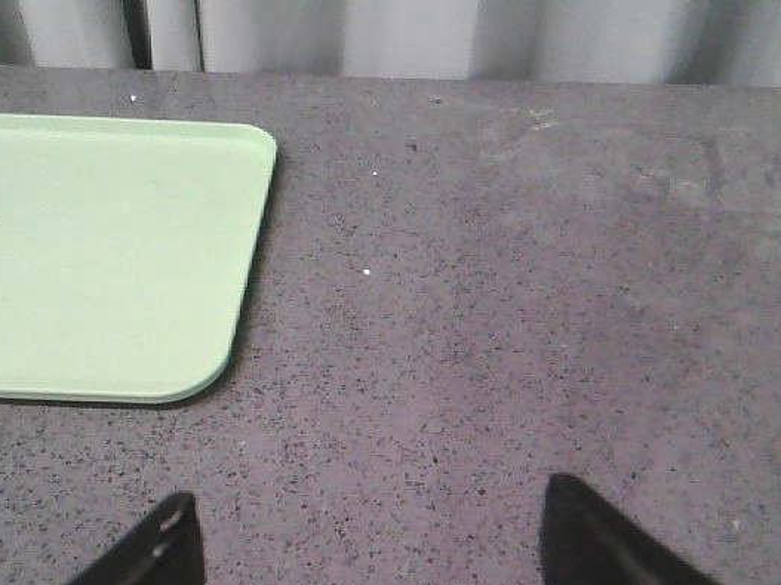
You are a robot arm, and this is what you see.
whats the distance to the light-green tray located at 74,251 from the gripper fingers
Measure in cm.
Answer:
40
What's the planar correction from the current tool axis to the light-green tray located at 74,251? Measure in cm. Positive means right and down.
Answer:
(-19, 4)
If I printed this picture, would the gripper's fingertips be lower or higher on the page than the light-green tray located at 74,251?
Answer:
lower
